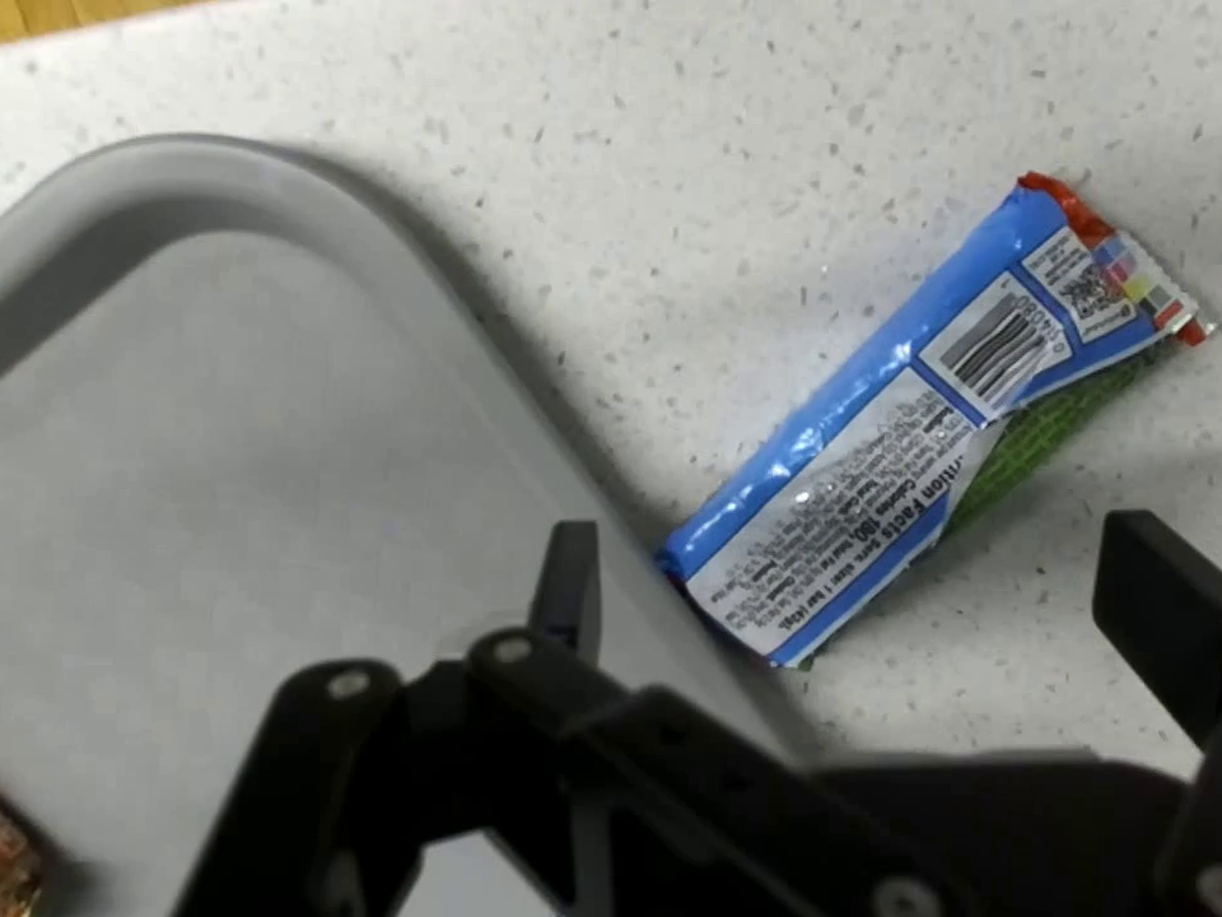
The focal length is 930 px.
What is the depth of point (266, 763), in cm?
9.2
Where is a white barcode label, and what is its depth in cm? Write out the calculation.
Pixel: (1002, 341)
Endpoints: (959, 390), (1043, 306)
Apparent size = sqrt((1043 - 959)^2 + (390 - 306)^2) = 119 px
Actual size ≈ 2.3 cm
Distance from the camera = focal length * actual size / apparent size = 930 * 2.3 / 119 = 18.0 cm
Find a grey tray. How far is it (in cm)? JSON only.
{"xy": [215, 475], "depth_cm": 22.3}
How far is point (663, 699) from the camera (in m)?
0.096
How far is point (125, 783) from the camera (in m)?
0.257
